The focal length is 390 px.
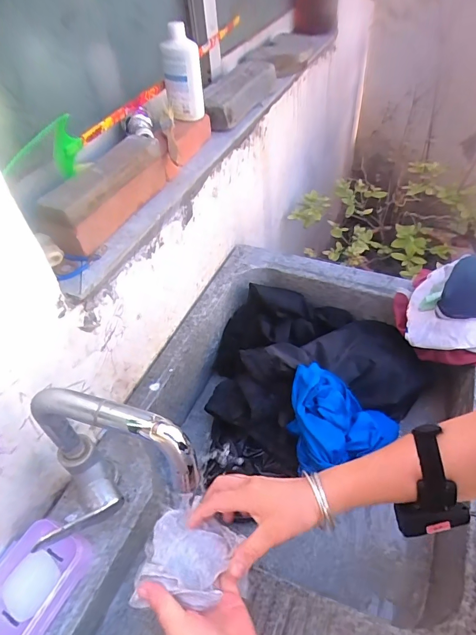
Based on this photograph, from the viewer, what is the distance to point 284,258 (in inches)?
32.32

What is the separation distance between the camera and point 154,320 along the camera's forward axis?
0.64 metres

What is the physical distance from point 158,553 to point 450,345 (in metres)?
0.52

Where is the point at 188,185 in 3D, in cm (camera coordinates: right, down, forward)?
(-7.9, -21.3, 62.8)

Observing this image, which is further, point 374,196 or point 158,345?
point 374,196

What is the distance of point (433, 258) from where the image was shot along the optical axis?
3.696ft

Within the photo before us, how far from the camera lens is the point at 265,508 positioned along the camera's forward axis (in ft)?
1.31

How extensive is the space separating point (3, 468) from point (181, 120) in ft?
1.92

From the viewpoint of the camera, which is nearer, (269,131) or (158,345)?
(158,345)

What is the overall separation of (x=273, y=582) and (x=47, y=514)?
1.003 feet

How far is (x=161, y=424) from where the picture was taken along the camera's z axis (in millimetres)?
325

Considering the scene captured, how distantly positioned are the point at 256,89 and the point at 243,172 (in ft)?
0.52

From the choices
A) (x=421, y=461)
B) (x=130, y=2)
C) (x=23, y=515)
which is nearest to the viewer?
(x=421, y=461)

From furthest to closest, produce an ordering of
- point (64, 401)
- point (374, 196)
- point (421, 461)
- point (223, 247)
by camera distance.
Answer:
point (374, 196) > point (223, 247) > point (421, 461) > point (64, 401)

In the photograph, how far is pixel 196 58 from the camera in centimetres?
61.0

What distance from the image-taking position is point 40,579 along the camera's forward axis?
45.1cm

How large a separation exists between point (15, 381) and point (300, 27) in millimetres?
1566

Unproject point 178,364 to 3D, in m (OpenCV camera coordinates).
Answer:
(-0.103, 0.081, 0.674)

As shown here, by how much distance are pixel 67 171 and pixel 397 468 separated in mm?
554

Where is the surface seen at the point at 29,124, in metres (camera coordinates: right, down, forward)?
(-0.275, -0.254, 0.511)

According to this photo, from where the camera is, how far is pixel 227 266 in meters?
0.82

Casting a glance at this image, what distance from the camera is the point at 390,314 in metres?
0.77
